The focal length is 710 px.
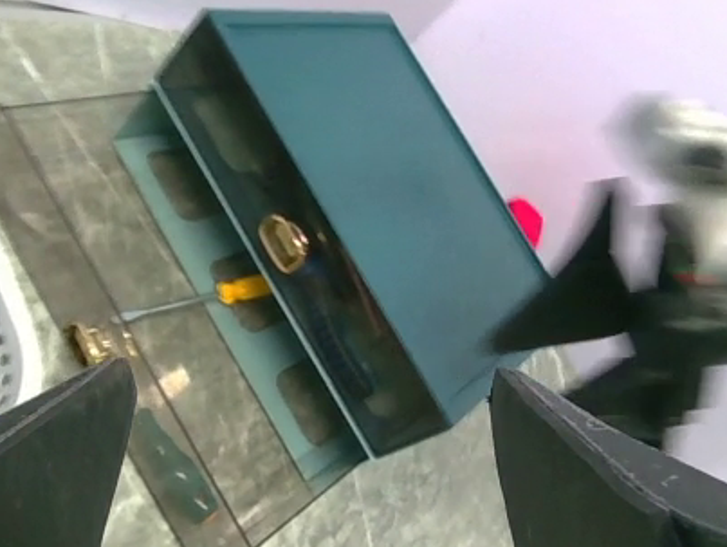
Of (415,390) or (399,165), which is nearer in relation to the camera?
(415,390)

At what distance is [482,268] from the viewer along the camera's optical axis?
577 mm

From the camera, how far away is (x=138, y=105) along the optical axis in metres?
0.546

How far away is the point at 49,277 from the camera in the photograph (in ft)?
1.602

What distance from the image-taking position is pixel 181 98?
53.8 cm

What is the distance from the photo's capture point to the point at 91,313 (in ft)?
1.504

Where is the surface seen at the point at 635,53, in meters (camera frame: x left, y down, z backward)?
(-0.323, -0.261, -0.856)

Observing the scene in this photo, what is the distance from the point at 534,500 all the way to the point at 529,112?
0.886 metres

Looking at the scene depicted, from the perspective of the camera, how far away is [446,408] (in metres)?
0.462

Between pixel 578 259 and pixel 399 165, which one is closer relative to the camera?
pixel 578 259

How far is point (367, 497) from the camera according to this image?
0.598 metres

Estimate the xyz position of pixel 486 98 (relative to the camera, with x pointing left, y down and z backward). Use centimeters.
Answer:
(-16.7, -23.8, -97.7)

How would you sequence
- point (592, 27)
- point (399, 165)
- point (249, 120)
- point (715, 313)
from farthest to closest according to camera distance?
point (592, 27), point (399, 165), point (249, 120), point (715, 313)

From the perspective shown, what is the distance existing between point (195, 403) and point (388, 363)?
15.5 cm

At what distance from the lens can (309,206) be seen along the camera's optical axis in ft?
1.590

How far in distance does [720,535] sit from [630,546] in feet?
0.055

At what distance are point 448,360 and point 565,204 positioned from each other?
1.706 feet

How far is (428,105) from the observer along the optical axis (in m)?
0.640

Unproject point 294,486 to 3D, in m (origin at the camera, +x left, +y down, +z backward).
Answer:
(0.055, 0.169, -0.554)

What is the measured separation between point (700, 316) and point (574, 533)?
248 mm

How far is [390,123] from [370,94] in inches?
1.14

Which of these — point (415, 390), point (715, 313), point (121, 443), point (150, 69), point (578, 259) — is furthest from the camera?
point (150, 69)

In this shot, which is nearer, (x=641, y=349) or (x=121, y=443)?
(x=121, y=443)
